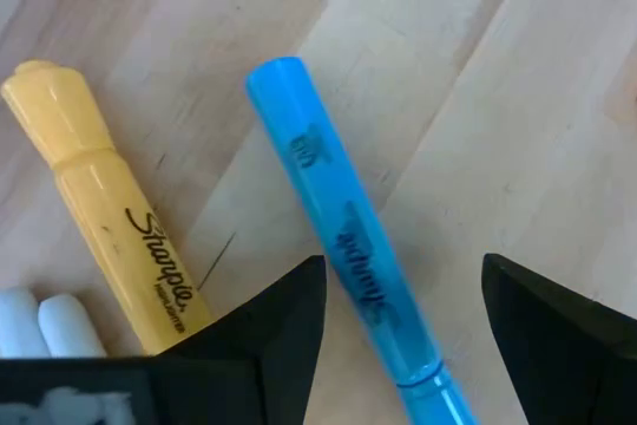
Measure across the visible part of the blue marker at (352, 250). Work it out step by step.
Physical span ≈ 1.7 cm
Edges: (330, 262), (386, 235)
Span in the image = √((386 - 330)² + (262 - 235)²) = 62 px
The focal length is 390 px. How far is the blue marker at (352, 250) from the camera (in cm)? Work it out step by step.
Depth = focal length · physical span / span in the image = 390 · 1.7 / 62 = 10.7 cm
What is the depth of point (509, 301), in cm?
9.1
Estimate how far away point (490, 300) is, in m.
0.101
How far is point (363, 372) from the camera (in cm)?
11.6
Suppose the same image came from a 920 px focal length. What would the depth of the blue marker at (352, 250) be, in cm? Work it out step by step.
Depth = focal length · physical span / span in the image = 920 · 1.7 / 62 = 25.2 cm
